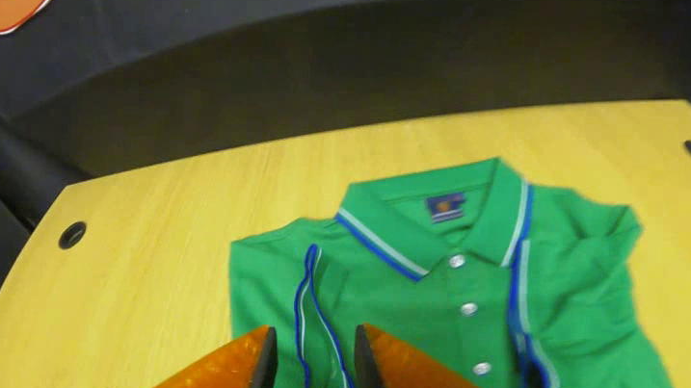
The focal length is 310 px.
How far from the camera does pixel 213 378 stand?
2.97 inches

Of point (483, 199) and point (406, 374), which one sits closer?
point (406, 374)

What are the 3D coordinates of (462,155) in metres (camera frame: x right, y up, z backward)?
(0.147, 0.056, -0.367)

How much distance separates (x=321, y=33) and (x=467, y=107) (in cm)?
23.2

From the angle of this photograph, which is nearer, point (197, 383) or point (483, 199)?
point (197, 383)

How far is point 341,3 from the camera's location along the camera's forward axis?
26.4 centimetres

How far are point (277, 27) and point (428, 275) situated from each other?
0.307 metres

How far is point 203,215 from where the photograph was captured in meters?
0.326

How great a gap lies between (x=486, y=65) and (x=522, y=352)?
362 millimetres

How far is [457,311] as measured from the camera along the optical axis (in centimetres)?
21.2

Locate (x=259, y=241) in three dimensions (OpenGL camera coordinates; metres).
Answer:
(-0.084, -0.053, -0.291)

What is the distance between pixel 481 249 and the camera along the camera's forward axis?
251mm

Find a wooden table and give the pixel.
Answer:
(139, 276)

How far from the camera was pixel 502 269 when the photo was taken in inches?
9.26

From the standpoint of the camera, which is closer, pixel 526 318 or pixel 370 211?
pixel 526 318

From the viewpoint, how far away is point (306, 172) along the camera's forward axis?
36.3 cm

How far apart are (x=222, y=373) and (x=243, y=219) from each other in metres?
0.247

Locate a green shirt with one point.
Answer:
(448, 315)

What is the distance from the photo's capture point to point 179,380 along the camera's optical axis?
71mm
